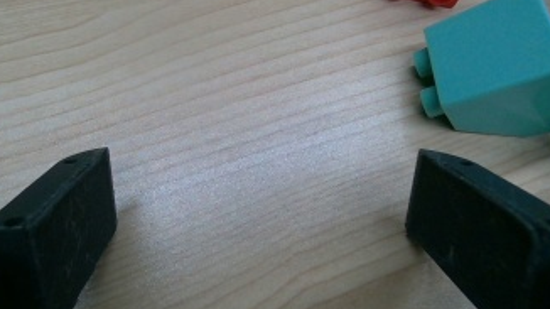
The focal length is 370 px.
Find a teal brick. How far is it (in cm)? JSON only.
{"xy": [495, 59], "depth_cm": 10.0}
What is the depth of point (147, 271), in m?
0.096
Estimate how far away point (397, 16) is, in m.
0.140
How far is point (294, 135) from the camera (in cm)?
11.5
